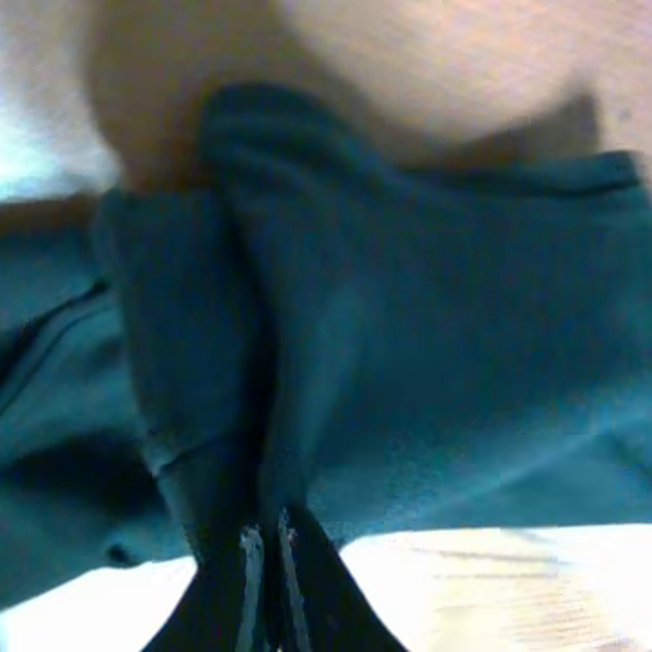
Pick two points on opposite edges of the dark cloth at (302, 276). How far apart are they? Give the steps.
Actual size ≈ 14.2 cm
Edges: (278, 90), (337, 541)
Apparent size = √((337 − 278)² + (541 − 90)²) = 455 px
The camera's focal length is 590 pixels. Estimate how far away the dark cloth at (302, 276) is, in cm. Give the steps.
Depth = focal length × actual size / apparent size = 590 × 14.2 / 455 = 18.4 cm
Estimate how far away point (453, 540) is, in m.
0.296
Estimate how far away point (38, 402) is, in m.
0.174
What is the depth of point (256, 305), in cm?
17.2
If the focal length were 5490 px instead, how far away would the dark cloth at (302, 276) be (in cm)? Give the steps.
Depth = focal length × actual size / apparent size = 5490 × 14.2 / 455 = 171.3 cm
